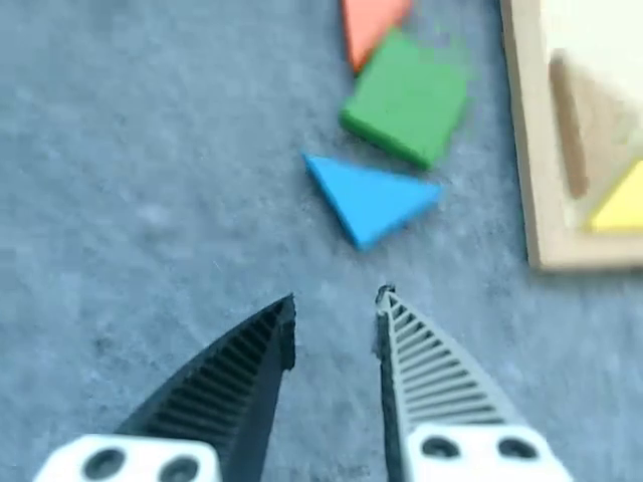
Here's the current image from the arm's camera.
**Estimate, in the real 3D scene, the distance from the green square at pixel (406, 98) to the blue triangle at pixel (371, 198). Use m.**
0.034m

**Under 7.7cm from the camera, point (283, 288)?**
no

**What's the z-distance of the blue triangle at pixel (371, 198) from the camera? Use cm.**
14.4cm

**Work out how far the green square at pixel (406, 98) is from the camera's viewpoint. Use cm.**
14.6cm

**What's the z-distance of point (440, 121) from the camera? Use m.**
0.145m

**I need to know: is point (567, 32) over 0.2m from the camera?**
no

